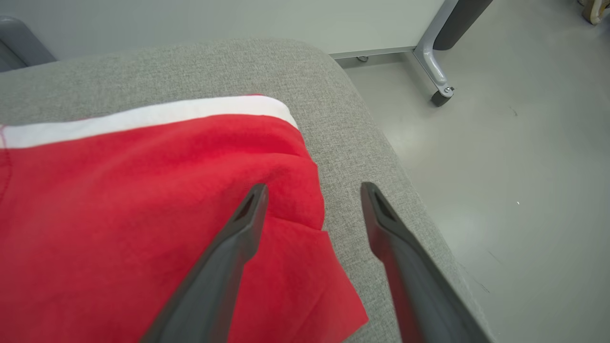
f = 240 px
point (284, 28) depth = 0.549 m
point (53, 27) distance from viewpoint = 0.377 m
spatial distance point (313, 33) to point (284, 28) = 0.082 m
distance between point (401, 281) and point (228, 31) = 0.586 m
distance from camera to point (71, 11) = 0.368 m
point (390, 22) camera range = 0.640 m
